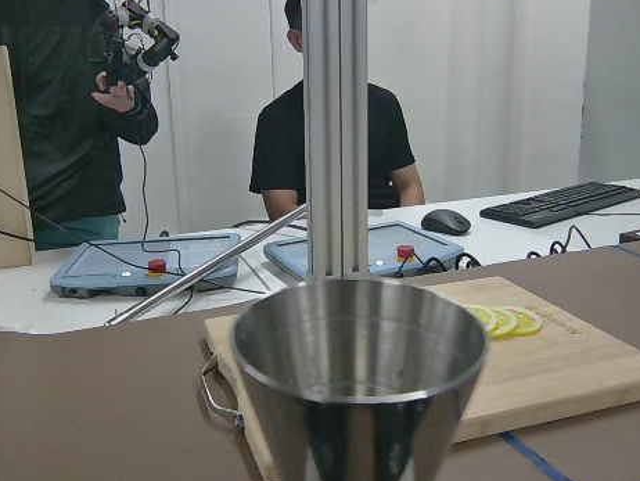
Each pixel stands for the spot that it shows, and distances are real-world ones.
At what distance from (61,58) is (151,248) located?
635 mm

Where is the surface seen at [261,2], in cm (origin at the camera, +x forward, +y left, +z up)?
(250.3, 23.2, 94.1)

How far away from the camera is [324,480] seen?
0.404 ft

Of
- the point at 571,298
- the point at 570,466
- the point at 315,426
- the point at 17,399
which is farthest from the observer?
the point at 571,298

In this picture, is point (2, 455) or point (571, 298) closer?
point (2, 455)

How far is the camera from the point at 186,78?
8.109ft

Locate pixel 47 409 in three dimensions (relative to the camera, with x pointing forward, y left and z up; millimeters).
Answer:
(502, 212, -131)

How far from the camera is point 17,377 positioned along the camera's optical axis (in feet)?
1.809

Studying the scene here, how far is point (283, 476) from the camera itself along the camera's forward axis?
134 mm

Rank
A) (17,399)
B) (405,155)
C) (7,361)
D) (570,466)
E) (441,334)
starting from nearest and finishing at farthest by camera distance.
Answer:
1. (441,334)
2. (570,466)
3. (17,399)
4. (7,361)
5. (405,155)

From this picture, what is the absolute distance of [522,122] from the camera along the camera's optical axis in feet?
8.839

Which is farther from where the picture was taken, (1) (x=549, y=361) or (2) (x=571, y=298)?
(2) (x=571, y=298)

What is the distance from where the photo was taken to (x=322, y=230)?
2.226 ft

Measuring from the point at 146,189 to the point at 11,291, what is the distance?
1513mm

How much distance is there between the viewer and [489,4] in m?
2.599

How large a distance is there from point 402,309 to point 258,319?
0.036 meters

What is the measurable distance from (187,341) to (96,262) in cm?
54.7

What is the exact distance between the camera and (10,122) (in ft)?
3.670

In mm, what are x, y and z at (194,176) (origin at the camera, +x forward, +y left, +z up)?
(2581, 506, 258)

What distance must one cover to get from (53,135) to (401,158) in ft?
3.082

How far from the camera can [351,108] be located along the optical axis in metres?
0.657

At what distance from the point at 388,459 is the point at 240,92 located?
8.351 ft

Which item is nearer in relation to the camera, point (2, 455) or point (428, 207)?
point (2, 455)
